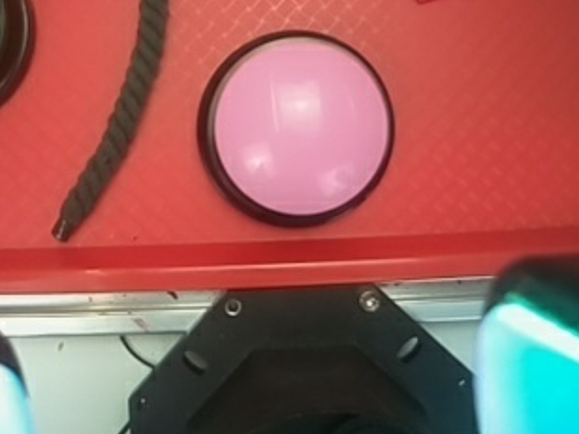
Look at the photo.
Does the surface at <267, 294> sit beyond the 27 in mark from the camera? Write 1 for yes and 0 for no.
0
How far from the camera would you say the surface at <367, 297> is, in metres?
0.287 m.
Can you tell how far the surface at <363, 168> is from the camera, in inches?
10.5 in.
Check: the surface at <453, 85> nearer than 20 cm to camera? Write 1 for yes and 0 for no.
0
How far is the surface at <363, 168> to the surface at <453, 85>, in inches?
2.7 in.
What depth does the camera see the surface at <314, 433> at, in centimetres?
21.7 cm.
